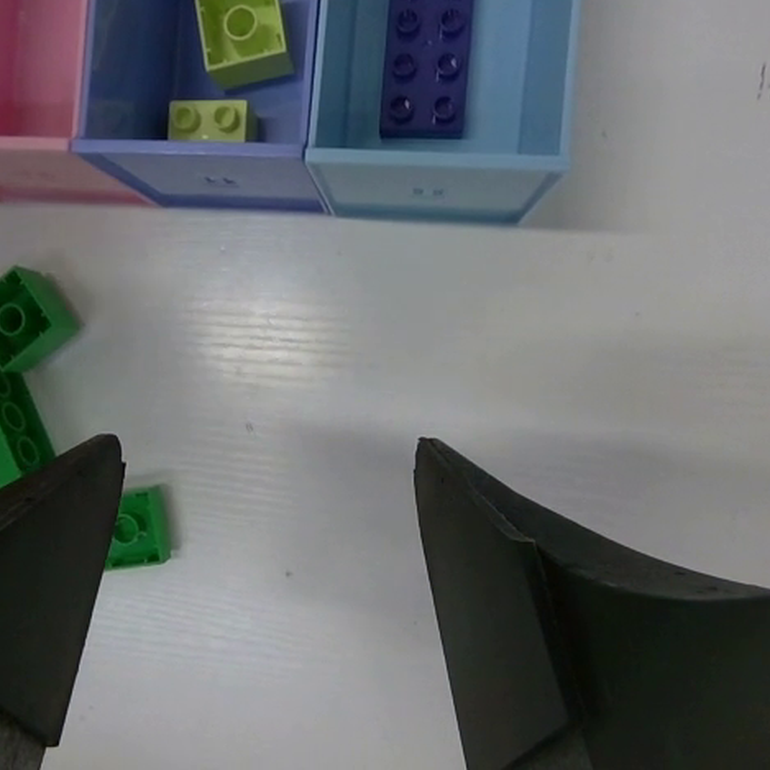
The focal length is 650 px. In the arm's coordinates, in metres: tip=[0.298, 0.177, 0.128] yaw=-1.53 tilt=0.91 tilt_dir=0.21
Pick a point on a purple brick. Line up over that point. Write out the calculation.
Purple brick: pixel (429, 56)
Going straight down, the gripper lands at: (336, 423)
Gap right in the image ≈ 0.037 m
Gap up in the image ≈ 0.140 m
Image right, in the arm's axes = (cos(yaw), sin(yaw)) = (cos(-1.53), sin(-1.53)) = (0.041, -0.999)
Image up, in the arm's axes = (-sin(yaw), cos(yaw)) = (0.999, 0.041)
Move = gap right × image right + gap up × image up = 0.037 × (0.041, -0.999) + 0.140 × (0.999, 0.041) = (0.141, -0.031) m
New position = tip + move = (0.298, 0.177) + (0.141, -0.031) = (0.439, 0.146) m
Distance to move = √(0.141² + (-0.031)²) = 0.144 m
Lined up to begin with (within 0.02 m)? 0.144 ≥ 0.02, so no
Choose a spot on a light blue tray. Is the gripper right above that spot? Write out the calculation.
Light blue tray: pixel (440, 183)
Going straight down, the gripper lands at: (336, 423)
Gap right in the image ≈ 0.040 m
Gap up in the image ≈ 0.079 m
Image right, in the arm's axes = (cos(yaw), sin(yaw)) = (cos(-1.53), sin(-1.53)) = (0.041, -0.999)
Image up, in the arm's axes = (-sin(yaw), cos(yaw)) = (0.999, 0.041)
Move = gap right × image right + gap up × image up = 0.040 × (0.041, -0.999) + 0.079 × (0.999, 0.041) = (0.081, -0.037) m
New position = tip + move = (0.298, 0.177) + (0.081, -0.037) = (0.379, 0.140) m
Distance to move = √(0.081² + (-0.037)²) = 0.089 m
Lined up (within 0.02 m)? 0.089 ≥ 0.02, so no
